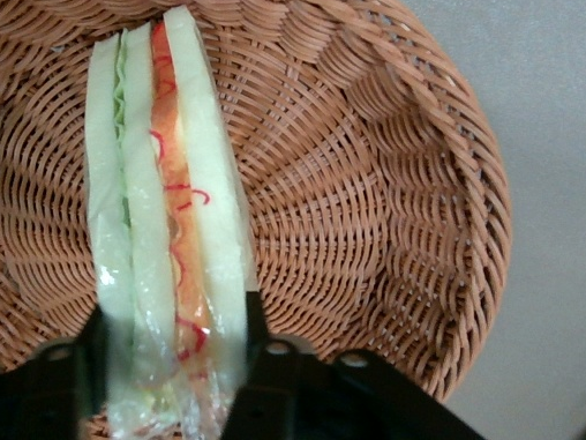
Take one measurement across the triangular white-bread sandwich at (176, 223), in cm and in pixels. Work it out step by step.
Real size ≈ 5.1 cm
Endpoints: (90, 233), (247, 216)
Size in the image = √((247 − 90)² + (233 − 216)²) = 158 px
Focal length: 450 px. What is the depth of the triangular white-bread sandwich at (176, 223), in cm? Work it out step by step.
Distance from the camera = focal length × real size ÷ size in the image = 450 × 5.1 ÷ 158 = 14.5 cm
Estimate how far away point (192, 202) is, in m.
0.144
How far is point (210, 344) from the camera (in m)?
0.136
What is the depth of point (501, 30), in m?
0.204
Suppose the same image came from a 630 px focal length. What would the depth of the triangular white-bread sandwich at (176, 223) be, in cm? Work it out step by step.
Distance from the camera = focal length × real size ÷ size in the image = 630 × 5.1 ÷ 158 = 20.3 cm
